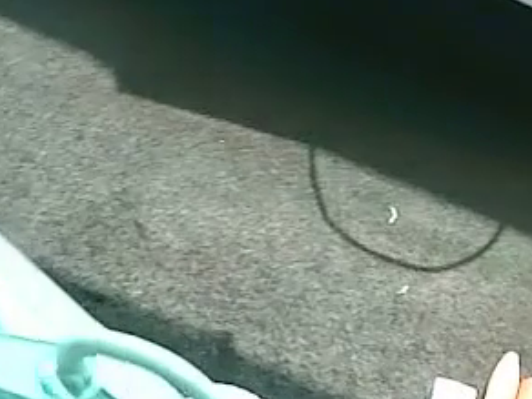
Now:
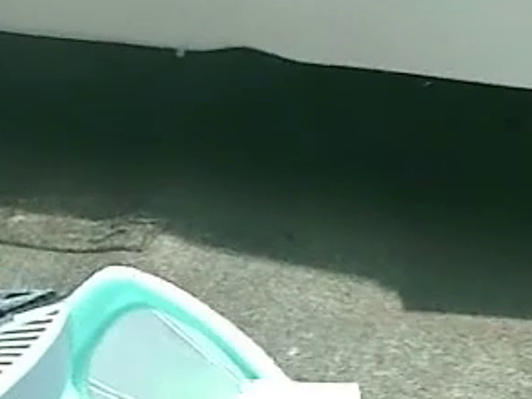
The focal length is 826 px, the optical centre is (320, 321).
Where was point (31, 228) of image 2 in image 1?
out of view
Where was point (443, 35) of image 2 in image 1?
out of view
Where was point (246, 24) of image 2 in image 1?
out of view
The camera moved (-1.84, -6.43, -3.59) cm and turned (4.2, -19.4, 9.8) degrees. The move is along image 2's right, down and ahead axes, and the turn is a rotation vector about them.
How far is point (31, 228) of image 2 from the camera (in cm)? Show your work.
Match in image 1: out of view, so can't triangulate
Depth by eye ≈ 50.1 cm
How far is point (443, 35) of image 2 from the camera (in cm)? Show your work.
Match in image 1: out of view, so can't triangulate
Depth by eye ≈ 45.9 cm
